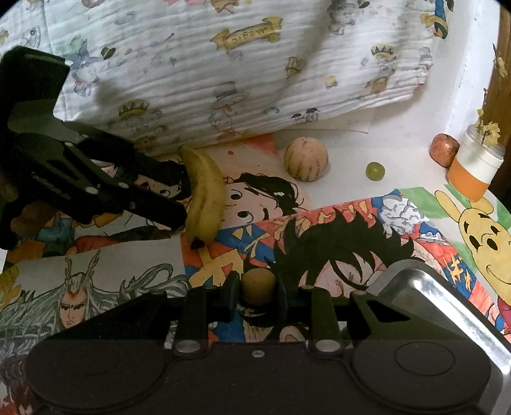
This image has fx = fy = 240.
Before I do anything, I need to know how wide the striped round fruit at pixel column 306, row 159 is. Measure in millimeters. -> 52
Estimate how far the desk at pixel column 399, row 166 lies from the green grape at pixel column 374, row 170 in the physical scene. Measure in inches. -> 3.2
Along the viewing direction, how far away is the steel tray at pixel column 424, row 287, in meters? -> 0.168
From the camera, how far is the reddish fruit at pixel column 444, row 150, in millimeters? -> 316
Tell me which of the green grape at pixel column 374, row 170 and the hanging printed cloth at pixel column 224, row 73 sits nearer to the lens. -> hanging printed cloth
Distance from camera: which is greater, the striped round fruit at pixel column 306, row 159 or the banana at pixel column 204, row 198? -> striped round fruit
